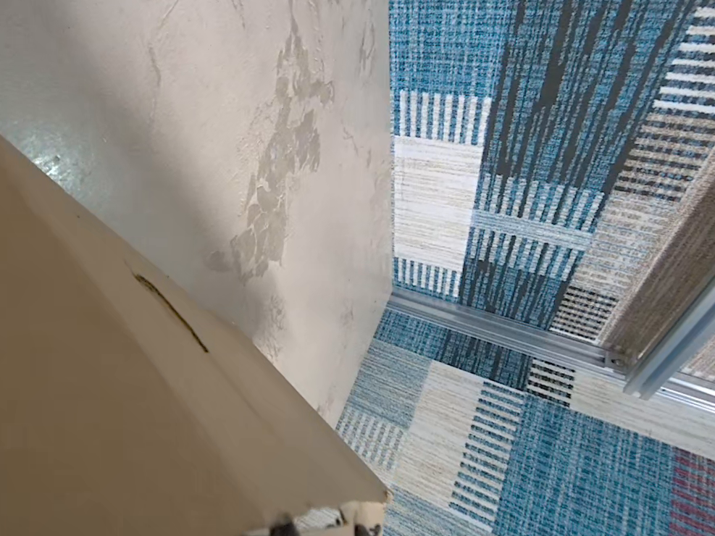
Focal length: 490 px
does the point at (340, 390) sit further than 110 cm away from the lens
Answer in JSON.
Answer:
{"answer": false}
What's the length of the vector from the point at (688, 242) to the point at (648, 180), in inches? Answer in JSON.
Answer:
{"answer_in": 3.8}
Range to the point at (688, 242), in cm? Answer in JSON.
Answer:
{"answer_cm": 66.5}
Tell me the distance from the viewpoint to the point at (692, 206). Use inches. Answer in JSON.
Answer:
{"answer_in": 24.7}
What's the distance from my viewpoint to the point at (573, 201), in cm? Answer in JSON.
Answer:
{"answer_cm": 67.5}
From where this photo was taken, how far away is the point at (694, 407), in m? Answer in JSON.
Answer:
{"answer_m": 0.837}
